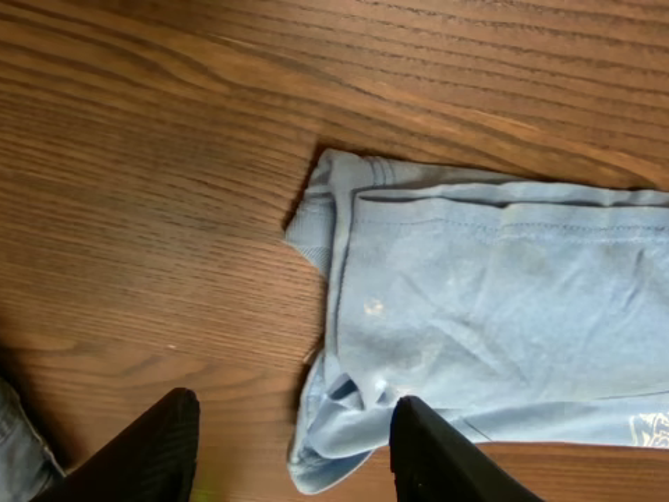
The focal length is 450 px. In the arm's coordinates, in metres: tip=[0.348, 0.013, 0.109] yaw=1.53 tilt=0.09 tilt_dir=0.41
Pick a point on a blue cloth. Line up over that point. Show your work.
Blue cloth: at (534, 299)
Spot straight below the gripper: (286, 192)
Error right in the image ≈ 0.128 m
Error up in the image ≈ -0.060 m
Image right, in the arm's axes = (cos(yaw), sin(yaw)) = (cos(1.53), sin(1.53)) = (0.041, 0.999)
Image up, in the arm's axes = (-sin(yaw), cos(yaw)) = (-0.999, 0.041)
Move = error right * image right + error up * image up = 0.128 * (0.041, 0.999) + (-0.060) * (-0.999, 0.041) = (0.065, 0.125) m
New position = tip + move = (0.348, 0.013) + (0.065, 0.125) = (0.413, 0.138) m
Distance to move = sqrt(0.065^2 + 0.125^2) = 0.141 m
Lined up to begin with (within 0.02 m)? 0.141 >= 0.02, so no
